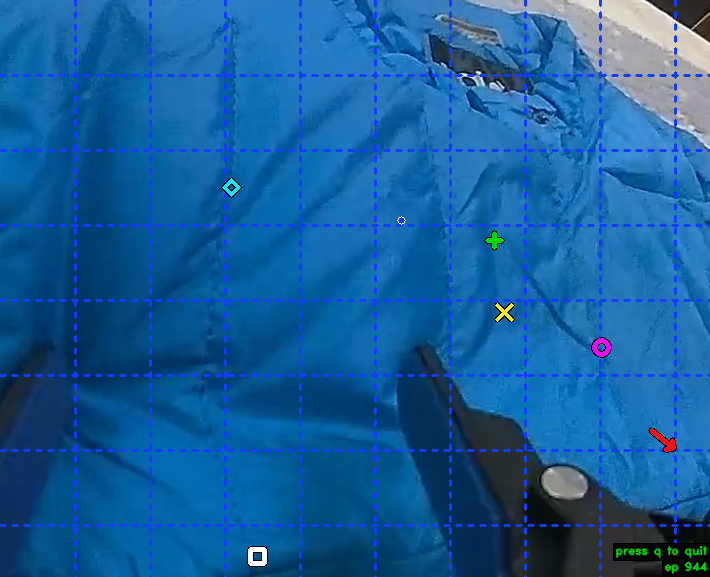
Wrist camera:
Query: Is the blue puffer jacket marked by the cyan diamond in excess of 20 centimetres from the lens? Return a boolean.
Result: false
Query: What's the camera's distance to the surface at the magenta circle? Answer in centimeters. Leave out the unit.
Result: 19.4
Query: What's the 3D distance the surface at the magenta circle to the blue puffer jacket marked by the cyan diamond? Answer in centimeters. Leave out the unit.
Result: 12.8
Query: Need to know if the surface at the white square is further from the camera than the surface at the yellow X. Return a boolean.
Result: false
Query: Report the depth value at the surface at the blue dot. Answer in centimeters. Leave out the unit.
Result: 15.6
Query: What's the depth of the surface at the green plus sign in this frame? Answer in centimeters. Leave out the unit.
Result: 18.3
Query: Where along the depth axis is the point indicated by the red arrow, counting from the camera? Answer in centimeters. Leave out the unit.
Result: 18.5
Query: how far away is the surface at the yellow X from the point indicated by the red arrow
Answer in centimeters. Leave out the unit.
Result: 7.8
